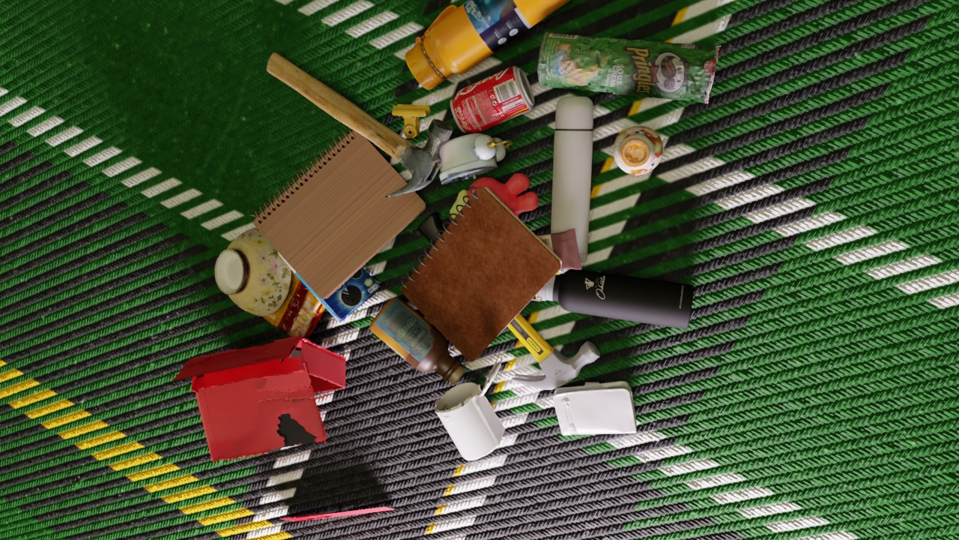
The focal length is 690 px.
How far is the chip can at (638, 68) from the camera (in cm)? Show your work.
Opposite edges: (538, 61), (714, 75)
True span across the view ~ 22.8 cm
Apparent span = sqrt((714 - 538)**2 + (75 - 61)**2) = 177 px
Distance from the camera = focal length * true span / apparent span = 690 * 22.8 / 177 = 88.9 cm
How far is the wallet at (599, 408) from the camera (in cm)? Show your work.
Opposite edges: (555, 410), (634, 408)
True span across the view ~ 11.7 cm
Apparent span = sqrt((634 - 555)**2 + (410 - 408)**2) = 79 px
Distance from the camera = focal length * true span / apparent span = 690 * 11.7 / 79 = 102.2 cm
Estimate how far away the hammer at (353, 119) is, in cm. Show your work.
Opposite edges: (266, 65), (448, 140)
True span across the view ~ 28.3 cm
Apparent span = sqrt((448 - 266)**2 + (140 - 65)**2) = 197 px
Distance from the camera = focal length * true span / apparent span = 690 * 28.3 / 197 = 99.1 cm
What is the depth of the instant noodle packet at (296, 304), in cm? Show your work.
Opposite edges: (309, 290), (281, 331)
True span across the view ~ 8.1 cm
Apparent span = sqrt((309 - 281)**2 + (331 - 290)**2) = 50 px
Distance from the camera = focal length * true span / apparent span = 690 * 8.1 / 50 = 111.8 cm
